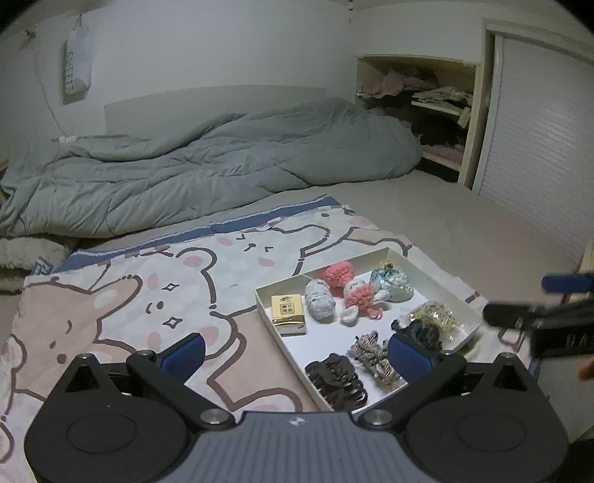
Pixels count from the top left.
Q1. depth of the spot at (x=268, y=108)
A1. 124.0 centimeters.

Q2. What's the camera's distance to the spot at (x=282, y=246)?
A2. 68.1 centimeters.

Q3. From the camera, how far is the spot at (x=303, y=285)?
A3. 52.3 centimeters.

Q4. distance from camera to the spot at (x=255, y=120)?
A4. 110.8 centimeters.

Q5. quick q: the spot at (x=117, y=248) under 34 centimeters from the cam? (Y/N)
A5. N.

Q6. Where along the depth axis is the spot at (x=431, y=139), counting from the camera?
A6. 127.2 centimeters.

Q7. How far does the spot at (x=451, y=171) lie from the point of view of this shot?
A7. 116.5 centimeters.

